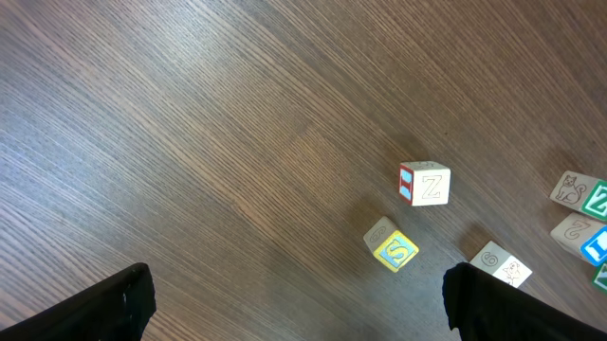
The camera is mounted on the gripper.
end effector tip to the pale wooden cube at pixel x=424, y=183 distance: 17.7 centimetres
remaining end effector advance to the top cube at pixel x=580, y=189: 15.9 centimetres
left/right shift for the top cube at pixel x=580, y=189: right: 24.0 centimetres
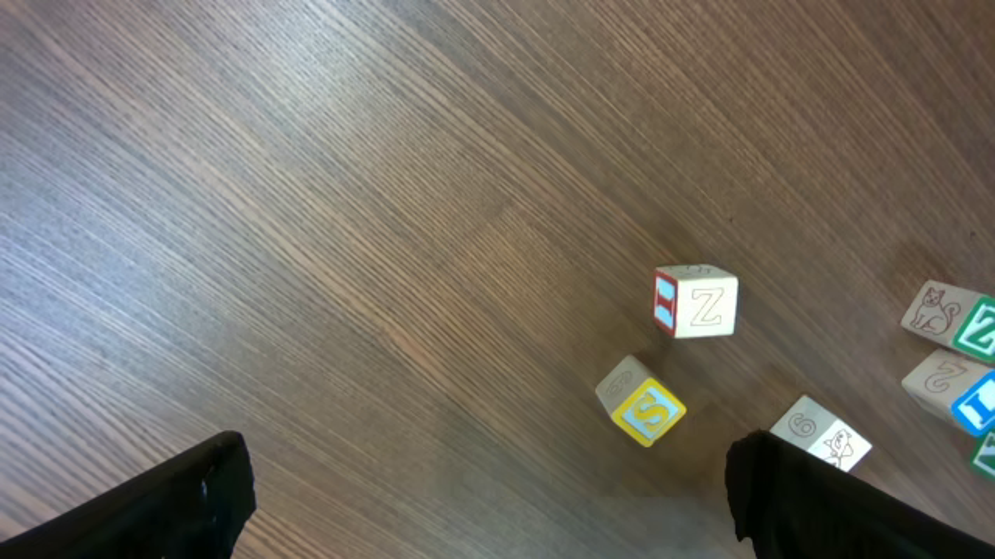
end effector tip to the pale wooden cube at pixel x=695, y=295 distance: 17.7 centimetres
